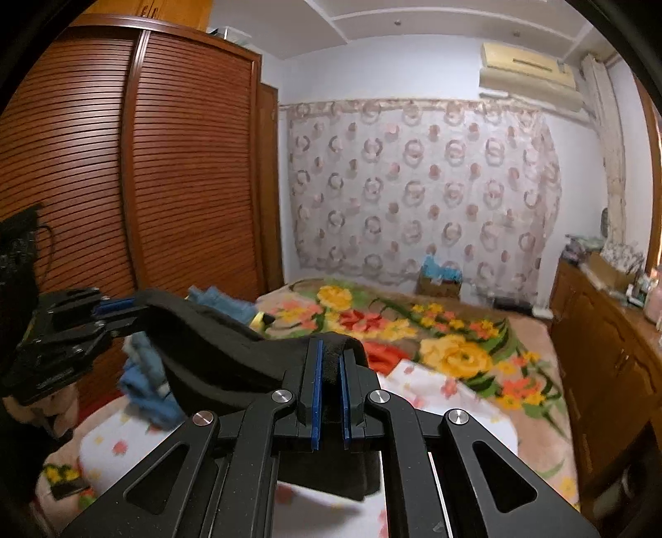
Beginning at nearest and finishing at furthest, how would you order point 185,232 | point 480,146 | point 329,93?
point 185,232
point 480,146
point 329,93

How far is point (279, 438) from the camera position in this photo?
0.067 m

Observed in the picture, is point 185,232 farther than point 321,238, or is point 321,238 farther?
point 321,238

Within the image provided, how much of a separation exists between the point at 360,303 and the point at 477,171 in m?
1.254

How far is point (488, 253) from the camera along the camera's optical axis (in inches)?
63.64

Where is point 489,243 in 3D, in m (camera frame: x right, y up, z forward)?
(1.157, 0.298, 1.594)

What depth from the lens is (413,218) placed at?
1.785 m

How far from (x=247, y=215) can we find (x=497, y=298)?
1.736 m

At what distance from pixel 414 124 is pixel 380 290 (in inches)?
48.50

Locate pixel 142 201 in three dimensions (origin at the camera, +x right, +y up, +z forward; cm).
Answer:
(-60.5, 26.8, 63.4)

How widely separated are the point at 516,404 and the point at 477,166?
1.542 metres

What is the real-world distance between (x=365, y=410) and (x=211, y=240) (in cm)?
104.2

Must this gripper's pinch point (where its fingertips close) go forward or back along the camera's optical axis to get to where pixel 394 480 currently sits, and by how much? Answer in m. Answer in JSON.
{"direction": "back", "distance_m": 0.080}

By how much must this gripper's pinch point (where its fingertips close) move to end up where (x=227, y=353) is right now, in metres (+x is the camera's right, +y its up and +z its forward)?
(-0.069, -0.009, 0.027)

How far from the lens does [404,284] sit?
199.1cm

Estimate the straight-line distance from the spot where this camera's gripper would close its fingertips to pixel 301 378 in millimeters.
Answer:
39

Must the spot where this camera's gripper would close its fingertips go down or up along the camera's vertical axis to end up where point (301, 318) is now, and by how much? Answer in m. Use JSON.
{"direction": "down", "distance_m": 0.113}

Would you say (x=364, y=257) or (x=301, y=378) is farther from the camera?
(x=364, y=257)

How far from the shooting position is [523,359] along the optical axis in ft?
2.593

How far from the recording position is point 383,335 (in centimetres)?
103.1

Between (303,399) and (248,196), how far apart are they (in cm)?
120.1

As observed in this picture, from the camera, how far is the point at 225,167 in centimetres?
94.8

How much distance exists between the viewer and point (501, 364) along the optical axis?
2.587 ft

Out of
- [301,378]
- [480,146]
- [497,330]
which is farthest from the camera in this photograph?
[480,146]

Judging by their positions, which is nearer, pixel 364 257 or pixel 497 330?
pixel 497 330

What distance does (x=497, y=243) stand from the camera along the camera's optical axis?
156.3 centimetres

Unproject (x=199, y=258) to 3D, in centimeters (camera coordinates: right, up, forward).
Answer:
(-51.7, 10.5, 92.2)
